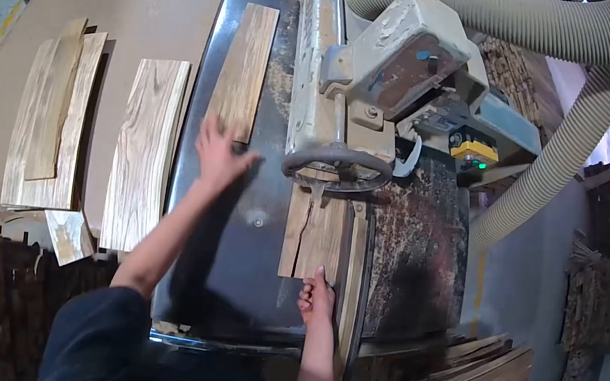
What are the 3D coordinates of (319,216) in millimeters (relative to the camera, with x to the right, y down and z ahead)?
(34, 61, 670)

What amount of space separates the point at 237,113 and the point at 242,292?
41.4 centimetres

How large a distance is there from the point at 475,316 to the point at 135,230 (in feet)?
7.896

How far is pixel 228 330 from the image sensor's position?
59.5 centimetres

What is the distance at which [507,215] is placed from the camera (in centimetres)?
78.8

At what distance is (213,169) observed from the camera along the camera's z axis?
539mm

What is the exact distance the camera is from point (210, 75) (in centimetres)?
67.4

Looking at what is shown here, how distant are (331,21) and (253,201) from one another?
18.85 inches

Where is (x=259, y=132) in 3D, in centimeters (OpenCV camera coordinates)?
(-10.8, -14.1, 68.5)

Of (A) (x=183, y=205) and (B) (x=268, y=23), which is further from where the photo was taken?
(B) (x=268, y=23)

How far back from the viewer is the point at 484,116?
55.8cm

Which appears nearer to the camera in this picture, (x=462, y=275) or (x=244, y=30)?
(x=244, y=30)

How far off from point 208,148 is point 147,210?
0.644 ft

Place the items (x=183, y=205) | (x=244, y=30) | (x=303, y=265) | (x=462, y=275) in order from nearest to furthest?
(x=183, y=205), (x=303, y=265), (x=244, y=30), (x=462, y=275)

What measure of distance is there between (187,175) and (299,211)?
10.30 inches

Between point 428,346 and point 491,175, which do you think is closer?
point 428,346

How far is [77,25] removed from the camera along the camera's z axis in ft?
1.746

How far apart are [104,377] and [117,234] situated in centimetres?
46.8

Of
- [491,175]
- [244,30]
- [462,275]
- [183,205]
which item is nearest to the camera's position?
[183,205]

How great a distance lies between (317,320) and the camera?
0.546 meters

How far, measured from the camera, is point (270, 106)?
0.707m

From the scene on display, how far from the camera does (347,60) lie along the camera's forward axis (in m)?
0.523

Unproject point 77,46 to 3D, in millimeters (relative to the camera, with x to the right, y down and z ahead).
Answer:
(-587, -395, 522)
